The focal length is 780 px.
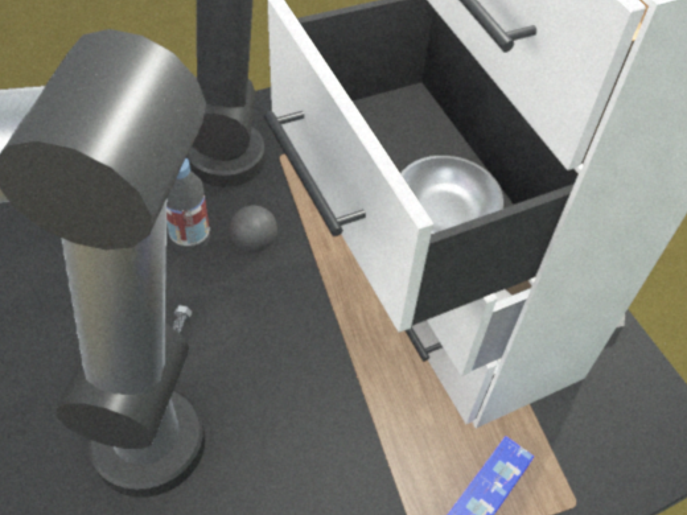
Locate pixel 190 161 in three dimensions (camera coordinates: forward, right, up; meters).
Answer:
(1.202, -0.229, 0.144)

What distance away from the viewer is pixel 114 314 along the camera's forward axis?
2.122 feet

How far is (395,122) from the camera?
853 mm

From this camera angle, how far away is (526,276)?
728 mm

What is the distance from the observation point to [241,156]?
1209 mm

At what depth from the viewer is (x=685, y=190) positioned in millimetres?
715

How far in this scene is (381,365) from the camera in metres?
1.039

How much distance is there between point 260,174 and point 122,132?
0.753 meters

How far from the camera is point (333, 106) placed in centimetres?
66.1

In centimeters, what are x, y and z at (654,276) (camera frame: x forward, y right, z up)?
(223.3, 91.7, -5.6)

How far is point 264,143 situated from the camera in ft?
4.188

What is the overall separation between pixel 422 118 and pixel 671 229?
0.954 feet

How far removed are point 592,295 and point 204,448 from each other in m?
0.495

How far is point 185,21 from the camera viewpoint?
2.814 meters

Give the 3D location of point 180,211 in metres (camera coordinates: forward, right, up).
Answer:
(1.068, -0.217, 0.061)

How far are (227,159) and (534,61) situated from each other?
2.227 feet
